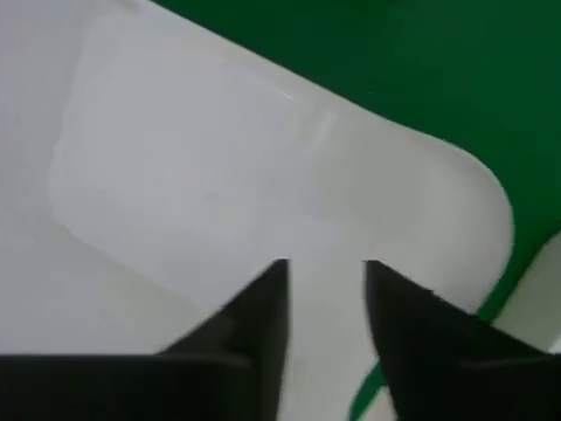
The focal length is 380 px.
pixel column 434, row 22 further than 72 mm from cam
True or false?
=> true
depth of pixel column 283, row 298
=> 84 mm
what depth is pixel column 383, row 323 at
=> 92 mm
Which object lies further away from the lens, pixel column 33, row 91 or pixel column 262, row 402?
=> pixel column 33, row 91
